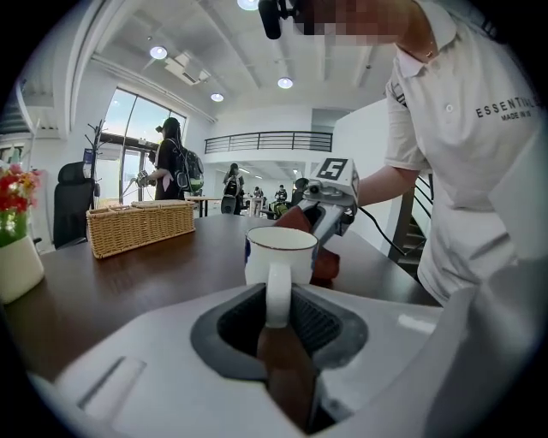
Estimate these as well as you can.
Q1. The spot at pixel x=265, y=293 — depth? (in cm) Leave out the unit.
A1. 10

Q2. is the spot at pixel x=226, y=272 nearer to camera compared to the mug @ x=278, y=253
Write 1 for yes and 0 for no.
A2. 0

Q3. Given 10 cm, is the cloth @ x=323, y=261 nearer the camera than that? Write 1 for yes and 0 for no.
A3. 0

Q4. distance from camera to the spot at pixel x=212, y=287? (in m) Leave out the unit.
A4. 0.17

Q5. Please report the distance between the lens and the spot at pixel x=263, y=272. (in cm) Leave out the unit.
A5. 11

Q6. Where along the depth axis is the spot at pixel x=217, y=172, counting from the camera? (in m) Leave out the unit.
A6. 6.08

